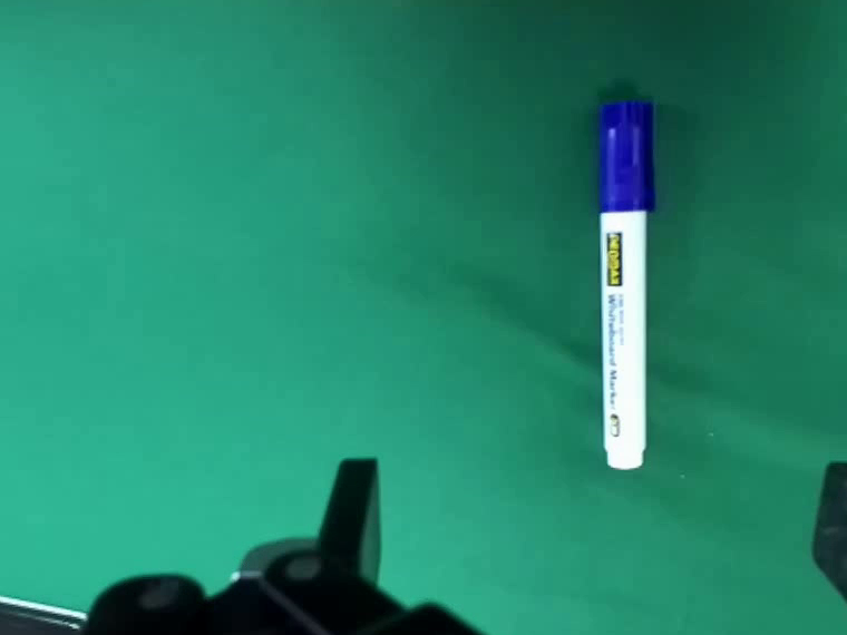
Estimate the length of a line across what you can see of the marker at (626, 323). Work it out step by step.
Real size ≈ 13.2 cm
Opposite edges: (626, 103), (626, 468)
Size in pixels = 468 − 103 = 365 px
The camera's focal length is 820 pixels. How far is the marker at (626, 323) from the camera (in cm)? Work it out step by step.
Depth = focal length × real size ÷ size in pixels = 820 × 13.2 ÷ 365 = 29.7 cm
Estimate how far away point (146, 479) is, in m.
0.338
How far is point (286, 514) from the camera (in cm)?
33.8
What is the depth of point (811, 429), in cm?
31.5
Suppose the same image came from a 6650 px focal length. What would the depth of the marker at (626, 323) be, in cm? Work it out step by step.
Depth = focal length × real size ÷ size in pixels = 6650 × 13.2 ÷ 365 = 240.5 cm
